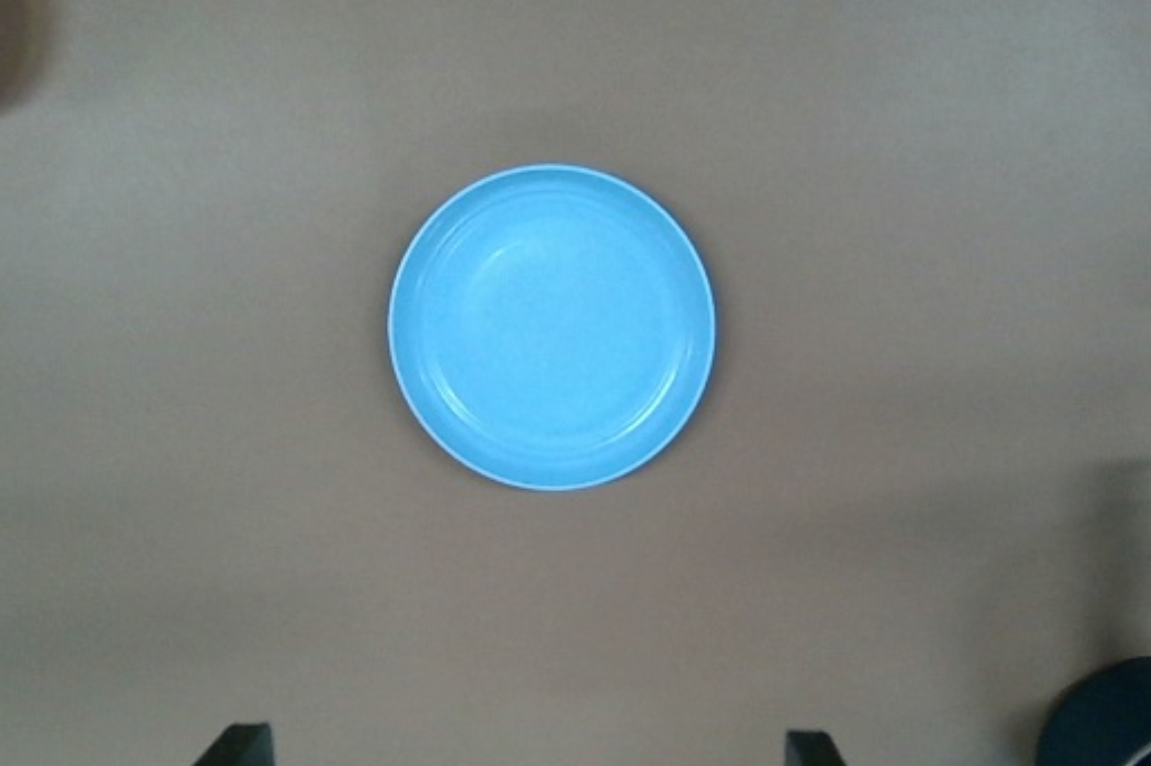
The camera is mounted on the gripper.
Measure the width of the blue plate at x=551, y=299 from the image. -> 0.200 m
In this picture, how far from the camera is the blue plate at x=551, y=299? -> 0.543 m
